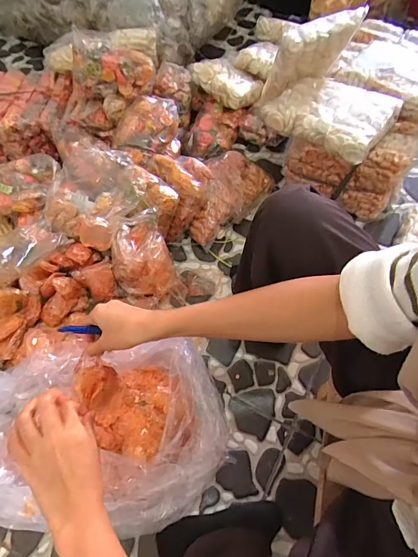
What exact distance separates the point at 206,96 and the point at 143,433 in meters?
0.855

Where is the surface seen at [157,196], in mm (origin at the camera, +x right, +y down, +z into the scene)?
(-111, -176, 786)

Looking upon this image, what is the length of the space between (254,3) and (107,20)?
1.561ft

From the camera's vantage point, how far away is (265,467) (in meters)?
0.651

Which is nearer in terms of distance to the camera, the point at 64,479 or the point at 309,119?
the point at 64,479

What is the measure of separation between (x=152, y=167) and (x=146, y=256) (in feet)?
0.729

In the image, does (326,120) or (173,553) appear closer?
(173,553)

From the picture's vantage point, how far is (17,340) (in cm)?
73.4

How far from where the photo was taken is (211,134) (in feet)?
3.020

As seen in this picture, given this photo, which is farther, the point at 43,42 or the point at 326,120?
the point at 43,42

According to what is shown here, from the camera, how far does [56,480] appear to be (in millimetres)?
345

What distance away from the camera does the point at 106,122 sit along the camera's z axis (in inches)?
34.56

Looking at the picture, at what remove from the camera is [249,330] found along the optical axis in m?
0.392

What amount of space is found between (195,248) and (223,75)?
1.454 feet

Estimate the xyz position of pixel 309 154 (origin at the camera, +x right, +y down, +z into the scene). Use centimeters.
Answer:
(20.5, -25.3, 75.3)

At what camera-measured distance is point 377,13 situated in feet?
3.477

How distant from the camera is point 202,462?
52.1 centimetres

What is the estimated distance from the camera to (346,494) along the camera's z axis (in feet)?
1.350

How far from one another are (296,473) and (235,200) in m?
0.552

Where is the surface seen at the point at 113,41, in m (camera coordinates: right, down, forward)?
(-0.220, -0.544, 0.844)

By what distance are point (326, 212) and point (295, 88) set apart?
0.470 meters

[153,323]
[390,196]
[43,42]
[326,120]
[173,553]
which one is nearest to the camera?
[153,323]

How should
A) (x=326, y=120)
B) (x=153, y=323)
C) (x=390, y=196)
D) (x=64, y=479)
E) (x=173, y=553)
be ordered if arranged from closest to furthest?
(x=64, y=479) < (x=153, y=323) < (x=173, y=553) < (x=326, y=120) < (x=390, y=196)
